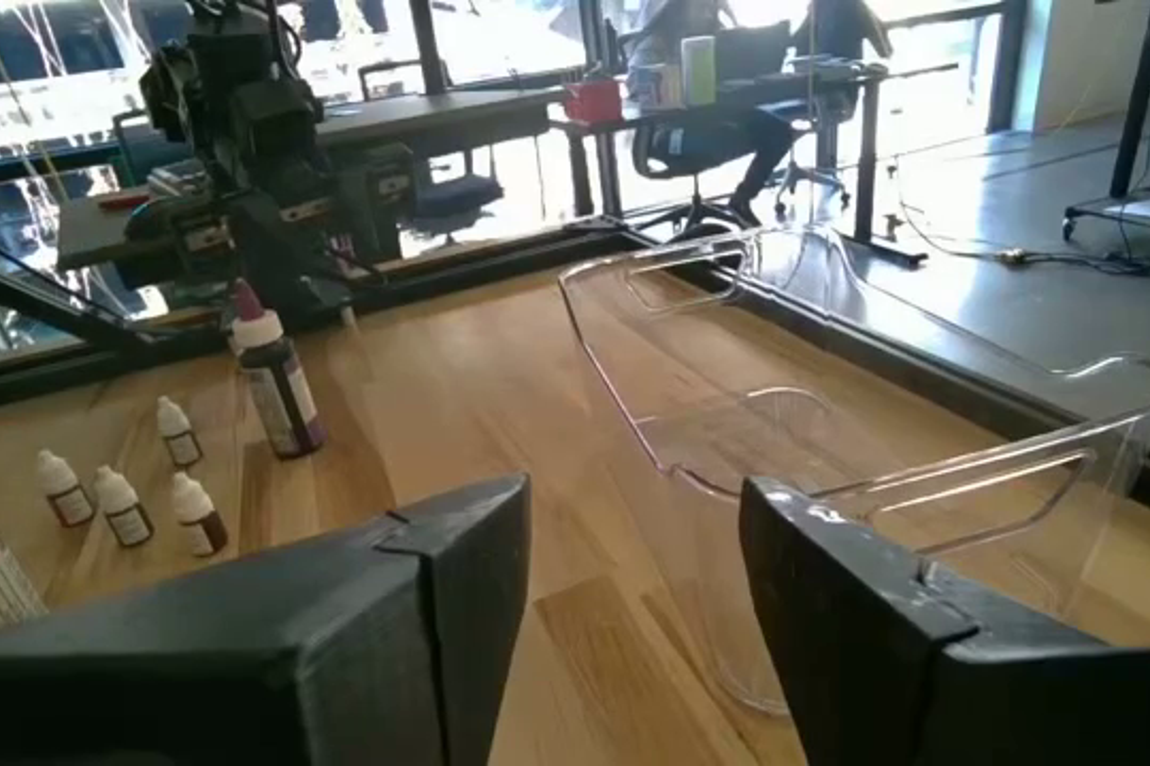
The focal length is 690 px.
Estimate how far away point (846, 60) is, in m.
2.895
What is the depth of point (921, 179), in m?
3.962
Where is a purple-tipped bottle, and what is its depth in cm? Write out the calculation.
Position in the image: (280, 392)
Endpoints: (241, 279), (301, 454)
Apparent size = √((301 - 241)² + (454 - 279)²) = 185 px
Real size ≈ 11.9 cm
Distance = focal length × real size / apparent size = 690 × 11.9 / 185 = 44.4 cm
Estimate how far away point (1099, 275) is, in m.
2.573
